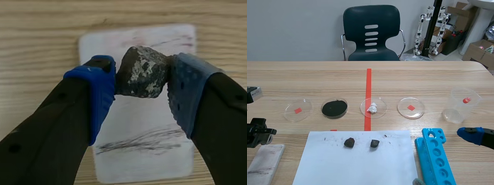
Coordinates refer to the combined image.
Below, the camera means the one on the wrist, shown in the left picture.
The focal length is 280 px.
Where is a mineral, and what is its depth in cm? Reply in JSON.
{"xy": [143, 72], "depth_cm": 12.1}
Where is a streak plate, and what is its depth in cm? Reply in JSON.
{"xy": [137, 163], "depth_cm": 17.2}
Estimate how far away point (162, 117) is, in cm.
16.0
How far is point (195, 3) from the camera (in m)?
0.151
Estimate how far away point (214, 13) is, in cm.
15.3
